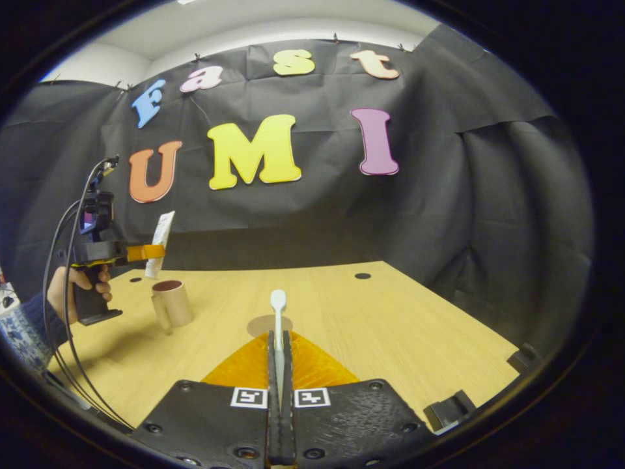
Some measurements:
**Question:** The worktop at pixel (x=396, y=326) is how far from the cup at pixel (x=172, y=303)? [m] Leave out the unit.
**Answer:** 0.444

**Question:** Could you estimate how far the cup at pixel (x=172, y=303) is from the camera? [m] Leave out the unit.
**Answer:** 0.322

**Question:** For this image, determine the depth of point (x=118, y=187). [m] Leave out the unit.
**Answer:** 0.682

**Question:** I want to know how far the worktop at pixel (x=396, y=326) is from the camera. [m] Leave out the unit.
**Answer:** 0.351

